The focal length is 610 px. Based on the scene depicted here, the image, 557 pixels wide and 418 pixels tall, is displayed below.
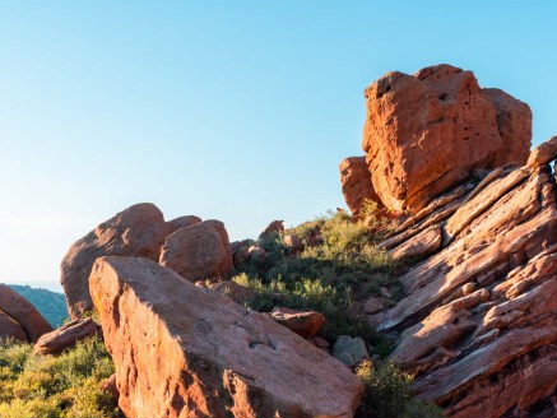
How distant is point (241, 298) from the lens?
84.0 ft

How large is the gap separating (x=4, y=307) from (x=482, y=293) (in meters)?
23.2

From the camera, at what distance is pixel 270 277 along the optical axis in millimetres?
30397

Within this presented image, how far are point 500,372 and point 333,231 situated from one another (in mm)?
14634

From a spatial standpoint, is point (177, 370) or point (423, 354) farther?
point (423, 354)

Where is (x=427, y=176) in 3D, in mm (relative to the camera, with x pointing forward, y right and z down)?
(31232, 7766, -1686)

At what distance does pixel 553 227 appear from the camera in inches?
919

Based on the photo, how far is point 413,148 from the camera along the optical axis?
31112 mm

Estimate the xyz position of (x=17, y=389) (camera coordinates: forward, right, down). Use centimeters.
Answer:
(2192, -908, 634)

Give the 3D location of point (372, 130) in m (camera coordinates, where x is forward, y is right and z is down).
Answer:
(33.35, 5.20, -4.28)

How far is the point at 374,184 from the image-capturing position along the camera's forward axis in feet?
114

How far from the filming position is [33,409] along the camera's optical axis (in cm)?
1946

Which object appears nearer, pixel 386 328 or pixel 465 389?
pixel 465 389

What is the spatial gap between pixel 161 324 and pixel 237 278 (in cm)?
1188

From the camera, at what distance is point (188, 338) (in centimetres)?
1617

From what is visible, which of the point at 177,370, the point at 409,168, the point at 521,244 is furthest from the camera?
the point at 409,168

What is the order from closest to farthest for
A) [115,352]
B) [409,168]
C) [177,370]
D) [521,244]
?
[177,370] < [115,352] < [521,244] < [409,168]

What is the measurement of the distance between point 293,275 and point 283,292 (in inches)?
144

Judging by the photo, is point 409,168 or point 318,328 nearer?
point 318,328

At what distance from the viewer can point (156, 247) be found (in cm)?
3223

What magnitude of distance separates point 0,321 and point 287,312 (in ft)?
53.5

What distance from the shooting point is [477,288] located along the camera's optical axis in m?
23.3

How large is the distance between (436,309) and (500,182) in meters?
7.45
